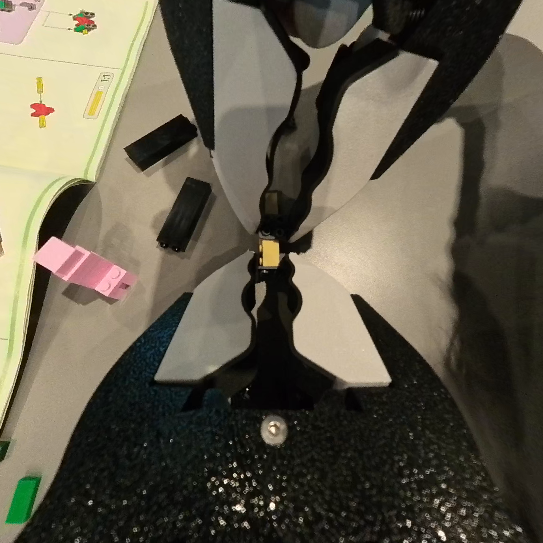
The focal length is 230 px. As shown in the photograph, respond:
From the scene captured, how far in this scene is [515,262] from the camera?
16.0cm

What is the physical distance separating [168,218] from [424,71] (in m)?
0.135

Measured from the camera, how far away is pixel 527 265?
0.160 metres

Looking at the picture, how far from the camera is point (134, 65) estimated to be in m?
0.182

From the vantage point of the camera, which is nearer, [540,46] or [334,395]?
[334,395]

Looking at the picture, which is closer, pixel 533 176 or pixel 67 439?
pixel 67 439

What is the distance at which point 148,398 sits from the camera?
5.9 cm

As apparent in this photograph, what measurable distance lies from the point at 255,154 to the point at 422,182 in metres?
0.148

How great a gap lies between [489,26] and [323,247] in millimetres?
107

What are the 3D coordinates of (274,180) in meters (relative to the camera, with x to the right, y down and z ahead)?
(0.002, -0.066, 0.165)

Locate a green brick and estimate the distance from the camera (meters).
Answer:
(22,493), 0.104 meters

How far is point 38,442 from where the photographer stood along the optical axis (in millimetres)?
113

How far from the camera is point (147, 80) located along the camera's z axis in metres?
0.182

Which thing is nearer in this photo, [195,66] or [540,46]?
[195,66]

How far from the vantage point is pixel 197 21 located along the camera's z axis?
62mm

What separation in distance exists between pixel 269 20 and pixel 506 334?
8.00 inches

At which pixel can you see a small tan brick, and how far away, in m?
(269, 252), 0.132 m

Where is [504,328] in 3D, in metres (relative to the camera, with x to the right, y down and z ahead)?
(0.149, 0.037, 0.146)

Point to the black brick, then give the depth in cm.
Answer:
(271, 228), 13.3 cm

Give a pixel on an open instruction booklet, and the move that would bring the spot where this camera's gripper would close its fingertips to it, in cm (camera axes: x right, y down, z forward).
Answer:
(58,88), offset (-15.8, -12.7, 2.6)

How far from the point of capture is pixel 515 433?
5.10 inches
